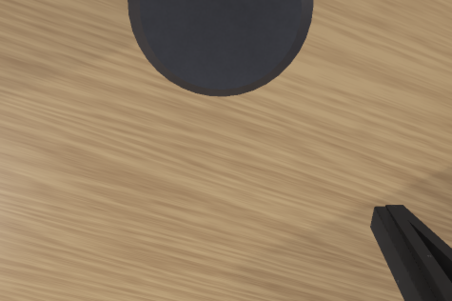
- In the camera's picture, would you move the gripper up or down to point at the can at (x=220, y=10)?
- Up, in its own frame.
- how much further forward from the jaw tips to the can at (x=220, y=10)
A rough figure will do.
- The can at (x=220, y=10): 58 mm.
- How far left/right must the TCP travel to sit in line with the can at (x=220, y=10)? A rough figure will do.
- I'd say 13 mm to the right.
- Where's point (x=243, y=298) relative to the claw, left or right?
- Hmm, right.
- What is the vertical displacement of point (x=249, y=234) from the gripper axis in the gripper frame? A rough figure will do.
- Just 166 mm down.
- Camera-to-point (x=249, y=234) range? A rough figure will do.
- It's about 339 mm away.
